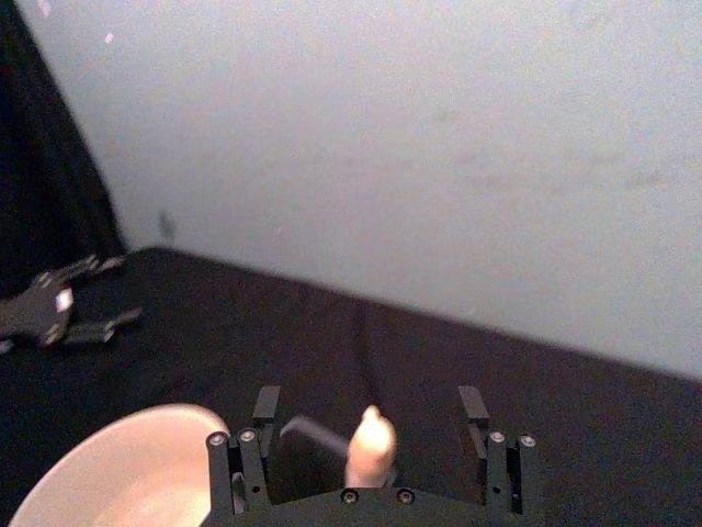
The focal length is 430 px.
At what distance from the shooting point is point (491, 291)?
44.4cm

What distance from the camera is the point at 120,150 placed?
0.810m

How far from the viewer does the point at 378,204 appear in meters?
0.485

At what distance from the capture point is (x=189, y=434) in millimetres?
315

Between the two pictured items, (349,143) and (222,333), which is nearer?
(349,143)

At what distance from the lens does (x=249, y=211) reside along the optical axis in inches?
25.29

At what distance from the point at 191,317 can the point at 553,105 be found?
1.615ft

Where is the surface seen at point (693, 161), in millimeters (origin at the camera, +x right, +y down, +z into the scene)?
(238, -70, 296)

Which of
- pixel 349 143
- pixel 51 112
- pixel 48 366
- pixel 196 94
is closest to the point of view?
pixel 349 143

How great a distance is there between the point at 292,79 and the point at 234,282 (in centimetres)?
31.7

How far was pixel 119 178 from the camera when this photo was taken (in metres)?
0.865

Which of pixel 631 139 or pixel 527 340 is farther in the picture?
pixel 527 340

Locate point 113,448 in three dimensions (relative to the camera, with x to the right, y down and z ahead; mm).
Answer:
(-172, 135, 313)

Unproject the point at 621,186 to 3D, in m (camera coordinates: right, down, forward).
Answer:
(0.209, -0.060, 0.329)

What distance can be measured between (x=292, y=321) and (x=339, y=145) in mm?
217

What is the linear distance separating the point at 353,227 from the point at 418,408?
0.767 ft

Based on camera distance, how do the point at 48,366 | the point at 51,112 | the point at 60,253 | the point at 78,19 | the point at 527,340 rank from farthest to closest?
the point at 60,253 → the point at 51,112 → the point at 78,19 → the point at 48,366 → the point at 527,340

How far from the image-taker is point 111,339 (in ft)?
1.212

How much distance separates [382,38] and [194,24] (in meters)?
0.281

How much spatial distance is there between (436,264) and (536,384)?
0.160 m

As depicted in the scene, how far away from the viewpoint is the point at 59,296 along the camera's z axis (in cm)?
37.8

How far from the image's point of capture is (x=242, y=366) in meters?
0.469
